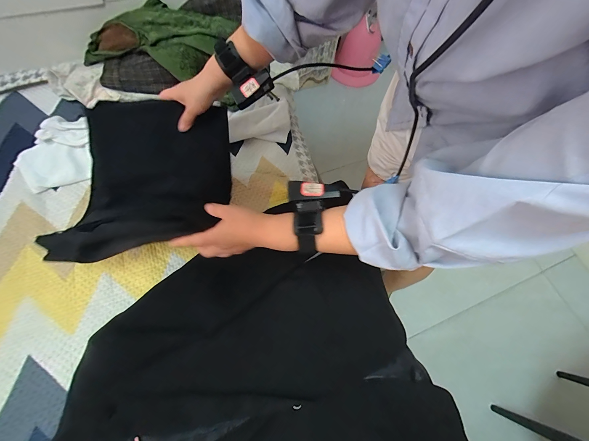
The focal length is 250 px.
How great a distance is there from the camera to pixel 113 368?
0.446 m

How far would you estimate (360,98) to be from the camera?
5.449ft

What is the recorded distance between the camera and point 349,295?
22.61 inches

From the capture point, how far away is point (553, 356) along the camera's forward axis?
3.575ft

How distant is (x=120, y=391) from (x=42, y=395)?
173 millimetres

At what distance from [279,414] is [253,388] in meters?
0.065

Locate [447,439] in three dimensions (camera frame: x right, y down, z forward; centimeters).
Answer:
(29.5, 42.2, 49.0)

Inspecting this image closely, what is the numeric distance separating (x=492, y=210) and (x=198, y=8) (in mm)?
877

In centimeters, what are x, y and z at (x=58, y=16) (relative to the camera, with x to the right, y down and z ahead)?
(-62.8, -54.5, 67.7)

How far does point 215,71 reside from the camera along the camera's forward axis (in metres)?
0.410

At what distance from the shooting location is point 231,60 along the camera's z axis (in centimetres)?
38.5

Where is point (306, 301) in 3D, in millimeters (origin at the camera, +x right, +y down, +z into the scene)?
(26, 179, 561)

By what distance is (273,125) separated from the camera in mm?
693

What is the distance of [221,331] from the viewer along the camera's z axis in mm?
502

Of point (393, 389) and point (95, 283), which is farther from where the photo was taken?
point (95, 283)

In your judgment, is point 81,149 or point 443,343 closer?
point 81,149

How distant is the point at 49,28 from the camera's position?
26.84 inches

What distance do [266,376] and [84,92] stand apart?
843mm

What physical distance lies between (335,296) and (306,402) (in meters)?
0.207

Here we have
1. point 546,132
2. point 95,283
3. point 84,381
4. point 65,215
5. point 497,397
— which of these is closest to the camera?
point 546,132

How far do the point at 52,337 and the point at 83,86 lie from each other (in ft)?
2.031

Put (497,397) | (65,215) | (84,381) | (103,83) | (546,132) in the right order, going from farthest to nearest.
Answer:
(497,397), (103,83), (65,215), (84,381), (546,132)

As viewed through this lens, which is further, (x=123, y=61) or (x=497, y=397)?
(x=497, y=397)
